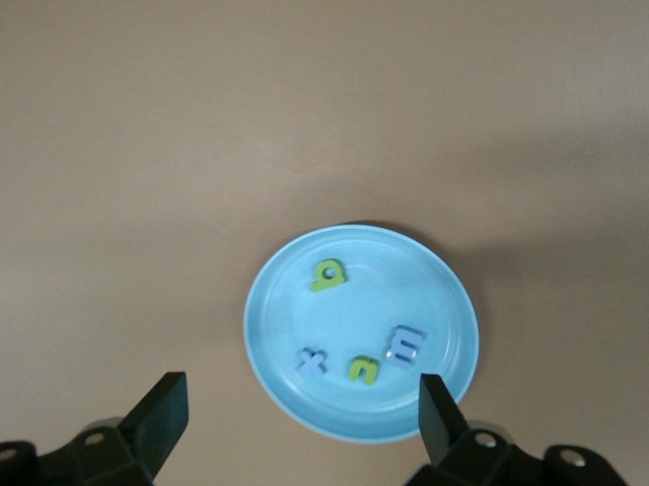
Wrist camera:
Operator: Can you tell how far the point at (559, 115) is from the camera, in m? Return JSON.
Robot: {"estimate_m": 0.289}
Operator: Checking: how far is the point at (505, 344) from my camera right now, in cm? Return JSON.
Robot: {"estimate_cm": 33.3}
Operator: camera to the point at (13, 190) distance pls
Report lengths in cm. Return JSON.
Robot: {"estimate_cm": 40.1}
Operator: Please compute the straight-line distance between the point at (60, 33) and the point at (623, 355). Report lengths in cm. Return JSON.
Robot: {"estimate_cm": 56.0}
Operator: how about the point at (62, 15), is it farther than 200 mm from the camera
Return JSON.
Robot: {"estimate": true}
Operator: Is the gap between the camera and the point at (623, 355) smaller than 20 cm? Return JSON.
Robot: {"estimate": false}
